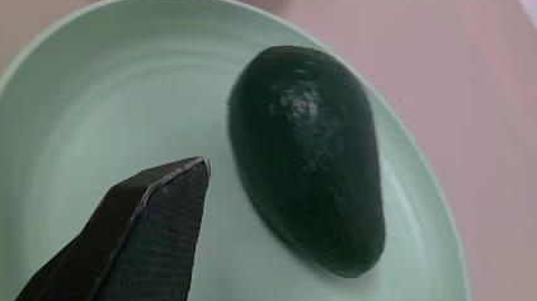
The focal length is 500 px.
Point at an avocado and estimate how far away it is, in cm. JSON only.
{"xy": [307, 159], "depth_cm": 17.0}
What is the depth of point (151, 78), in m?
0.187
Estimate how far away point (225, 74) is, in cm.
21.3
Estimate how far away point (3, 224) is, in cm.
12.3
